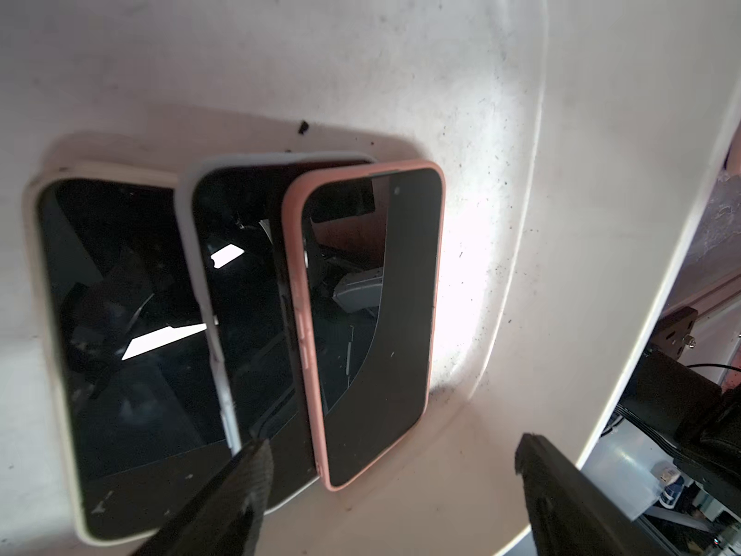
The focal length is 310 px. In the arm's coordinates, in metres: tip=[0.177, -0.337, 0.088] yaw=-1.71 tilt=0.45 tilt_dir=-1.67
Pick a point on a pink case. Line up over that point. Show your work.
Pink case: at (374, 313)
Going straight down, the gripper lands at: (349, 355)
Gap right in the image ~ 0.013 m
Gap up in the image ~ 0.014 m
Image right, in the arm's axes = (cos(yaw), sin(yaw)) = (cos(-1.71), sin(-1.71)) = (-0.139, -0.990)
Image up, in the arm's axes = (-sin(yaw), cos(yaw)) = (0.990, -0.139)
Move = gap right * image right + gap up * image up = 0.013 * (-0.139, -0.990) + 0.014 * (0.990, -0.139) = (0.012, -0.015) m
Target = tip + move = (0.177, -0.337) + (0.012, -0.015) = (0.189, -0.352) m
Distance to move = sqrt(0.012**2 + (-0.015)**2) = 0.019 m
Lined up before moving (within 0.02 m)? 0.019 < 0.02, so yes
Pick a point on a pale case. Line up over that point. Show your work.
Pale case: at (244, 298)
Going straight down, the gripper lands at: (349, 355)
Gap right in the image ~ -0.034 m
Gap up in the image ~ 0.036 m
Image right, in the arm's axes = (cos(yaw), sin(yaw)) = (cos(-1.71), sin(-1.71)) = (-0.139, -0.990)
Image up, in the arm's axes = (-sin(yaw), cos(yaw)) = (0.990, -0.139)
Move = gap right * image right + gap up * image up = -0.034 * (-0.139, -0.990) + 0.036 * (0.990, -0.139) = (0.040, 0.029) m
Target = tip + move = (0.177, -0.337) + (0.040, 0.029) = (0.217, -0.308) m
Distance to move = sqrt(0.040**2 + 0.029**2) = 0.049 m
Lined up before moving (within 0.02 m)? 0.049 >= 0.02, so no
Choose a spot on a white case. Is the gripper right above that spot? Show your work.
White case: at (114, 336)
Going straight down, the gripper lands at: (349, 355)
Gap right in the image ~ -0.076 m
Gap up in the image ~ 0.025 m
Image right, in the arm's axes = (cos(yaw), sin(yaw)) = (cos(-1.71), sin(-1.71)) = (-0.139, -0.990)
Image up, in the arm's axes = (-sin(yaw), cos(yaw)) = (0.990, -0.139)
Move = gap right * image right + gap up * image up = -0.076 * (-0.139, -0.990) + 0.025 * (0.990, -0.139) = (0.035, 0.072) m
Target = tip + move = (0.177, -0.337) + (0.035, 0.072) = (0.212, -0.265) m
Distance to move = sqrt(0.035**2 + 0.072**2) = 0.080 m
Lined up (within 0.02 m)? 0.080 >= 0.02, so no
